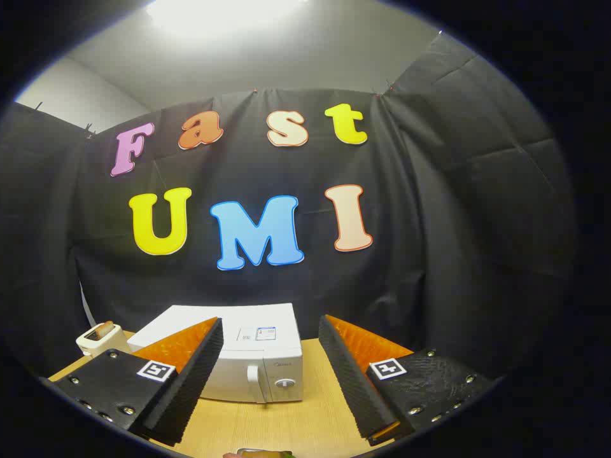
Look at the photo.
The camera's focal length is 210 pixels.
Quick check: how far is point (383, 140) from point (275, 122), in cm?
About 51.2cm apart.
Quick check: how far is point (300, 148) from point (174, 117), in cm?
About 68.5cm apart.
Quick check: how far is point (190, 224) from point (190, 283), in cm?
About 26.7cm apart.
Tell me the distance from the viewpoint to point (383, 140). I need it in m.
I'd say 0.866m.
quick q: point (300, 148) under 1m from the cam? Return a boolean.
True
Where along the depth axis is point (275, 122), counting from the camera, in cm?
Depth: 84.2cm.
